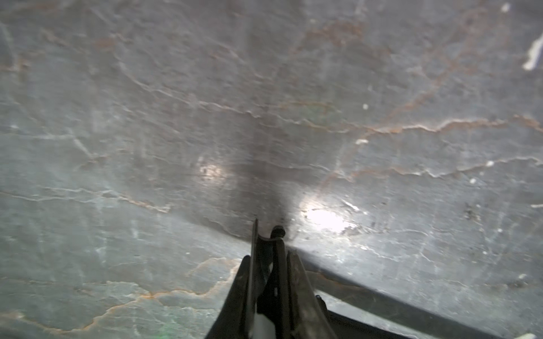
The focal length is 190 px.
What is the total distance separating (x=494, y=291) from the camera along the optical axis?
11.5 cm

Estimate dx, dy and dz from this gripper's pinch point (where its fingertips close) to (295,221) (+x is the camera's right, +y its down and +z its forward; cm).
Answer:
(1.3, -2.2, 0.6)

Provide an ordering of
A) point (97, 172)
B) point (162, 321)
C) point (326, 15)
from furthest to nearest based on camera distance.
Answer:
point (162, 321), point (97, 172), point (326, 15)

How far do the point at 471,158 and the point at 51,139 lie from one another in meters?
0.20

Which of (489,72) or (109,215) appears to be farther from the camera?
(109,215)

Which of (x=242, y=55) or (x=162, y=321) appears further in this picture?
(x=162, y=321)

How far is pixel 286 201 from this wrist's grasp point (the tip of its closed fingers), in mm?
33

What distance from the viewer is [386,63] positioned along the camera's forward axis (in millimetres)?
77

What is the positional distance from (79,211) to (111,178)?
0.097ft

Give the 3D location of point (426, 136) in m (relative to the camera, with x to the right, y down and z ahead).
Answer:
(0.070, -0.012, 0.086)

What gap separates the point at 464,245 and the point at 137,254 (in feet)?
0.61

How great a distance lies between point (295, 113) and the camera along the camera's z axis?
8.4 cm

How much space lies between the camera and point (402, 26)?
0.07 metres

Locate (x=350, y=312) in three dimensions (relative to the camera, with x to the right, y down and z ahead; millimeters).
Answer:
(51, 90, 123)

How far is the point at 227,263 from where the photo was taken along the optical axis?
0.11m

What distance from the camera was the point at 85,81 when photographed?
81 millimetres

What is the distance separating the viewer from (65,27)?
75mm

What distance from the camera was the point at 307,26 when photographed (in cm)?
7.3

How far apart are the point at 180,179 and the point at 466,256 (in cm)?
16.2

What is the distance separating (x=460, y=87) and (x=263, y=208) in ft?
0.33

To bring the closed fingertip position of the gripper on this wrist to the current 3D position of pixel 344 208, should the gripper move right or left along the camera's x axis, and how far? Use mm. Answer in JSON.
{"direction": "right", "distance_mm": 38}

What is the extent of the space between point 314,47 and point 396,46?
32 millimetres

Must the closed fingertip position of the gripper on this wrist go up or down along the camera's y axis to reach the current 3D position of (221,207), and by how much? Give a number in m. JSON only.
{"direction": "up", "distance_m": 0.029}

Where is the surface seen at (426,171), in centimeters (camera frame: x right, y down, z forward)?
(7.5, 0.4, 9.1)

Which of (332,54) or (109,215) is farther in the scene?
(109,215)

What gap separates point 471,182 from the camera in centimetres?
9.3

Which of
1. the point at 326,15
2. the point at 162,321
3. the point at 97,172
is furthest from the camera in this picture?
the point at 162,321
